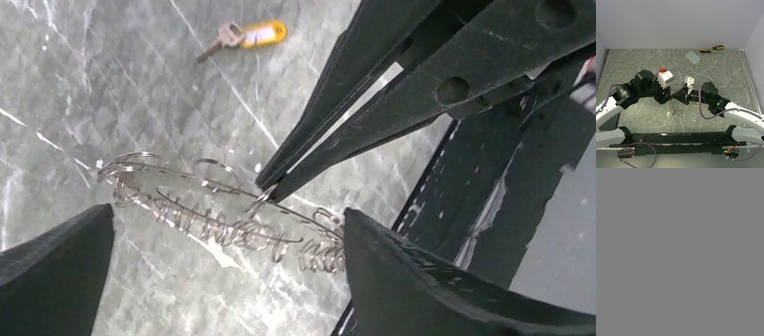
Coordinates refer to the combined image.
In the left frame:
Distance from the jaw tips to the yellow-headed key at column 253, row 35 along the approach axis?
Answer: 28.8 centimeters
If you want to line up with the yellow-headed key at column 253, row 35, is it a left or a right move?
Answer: Right
